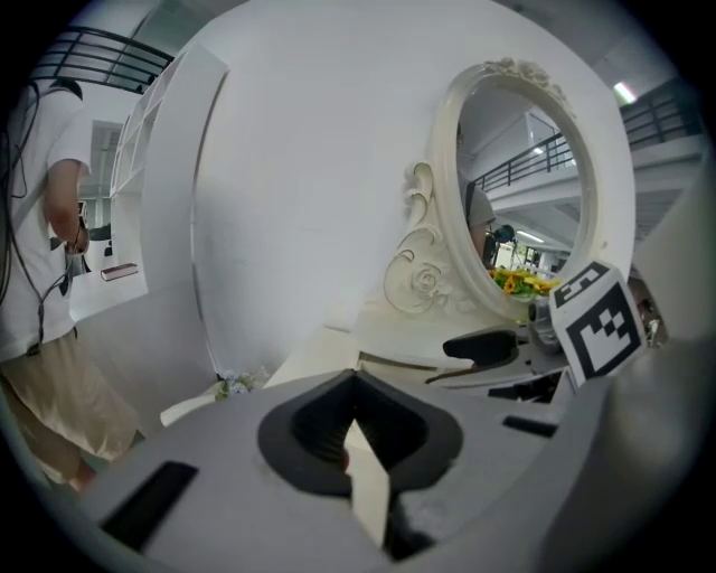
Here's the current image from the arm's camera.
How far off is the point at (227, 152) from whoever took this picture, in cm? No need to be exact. about 44 cm
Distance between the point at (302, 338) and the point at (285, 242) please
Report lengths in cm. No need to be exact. about 32 cm
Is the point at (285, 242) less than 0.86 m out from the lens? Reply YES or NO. YES
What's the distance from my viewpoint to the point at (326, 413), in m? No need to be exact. about 0.07 m
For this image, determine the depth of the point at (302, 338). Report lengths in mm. about 540 mm
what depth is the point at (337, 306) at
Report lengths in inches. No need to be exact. about 19 in
